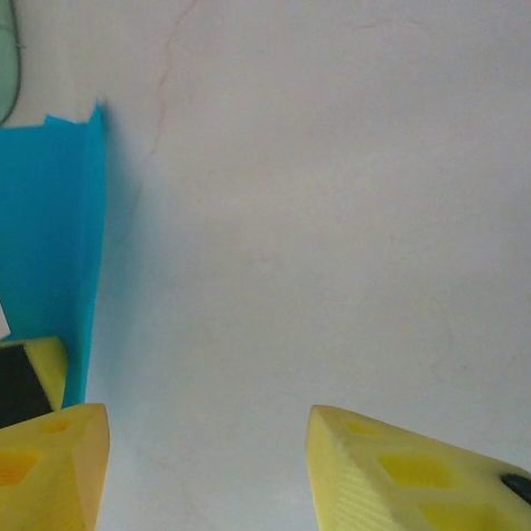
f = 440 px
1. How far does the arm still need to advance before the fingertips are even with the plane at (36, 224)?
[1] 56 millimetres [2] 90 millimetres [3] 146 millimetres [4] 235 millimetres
[3]
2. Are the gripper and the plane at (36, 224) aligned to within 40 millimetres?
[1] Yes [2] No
[2]
